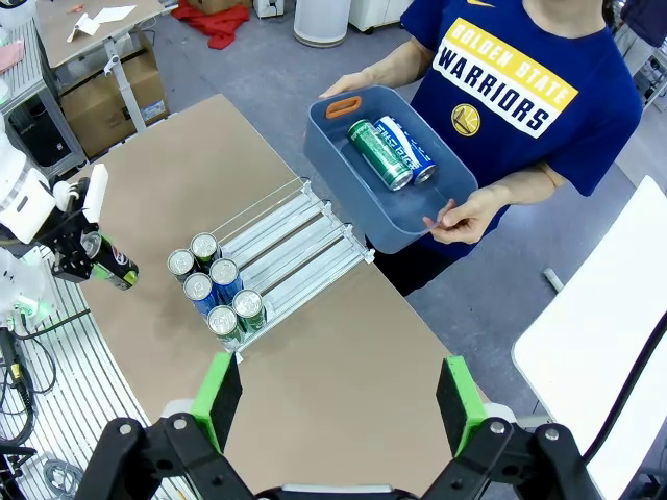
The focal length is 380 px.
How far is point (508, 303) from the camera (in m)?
1.689
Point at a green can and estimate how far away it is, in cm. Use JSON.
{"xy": [367, 141], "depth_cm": 70.4}
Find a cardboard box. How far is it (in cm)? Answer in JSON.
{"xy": [94, 104], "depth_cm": 184.7}
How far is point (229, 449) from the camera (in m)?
0.681
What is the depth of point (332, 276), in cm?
82.0
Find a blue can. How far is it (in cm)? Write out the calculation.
Position in the image: (198, 286)
Opposite edges: (191, 301), (212, 286)
Size in the image = sqrt((212 - 191)^2 + (301 - 286)^2) = 26 px
Physical size: about 4.8 cm
Depth = focal length * physical size / size in the image = 380 * 4.8 / 26 = 70.2 cm
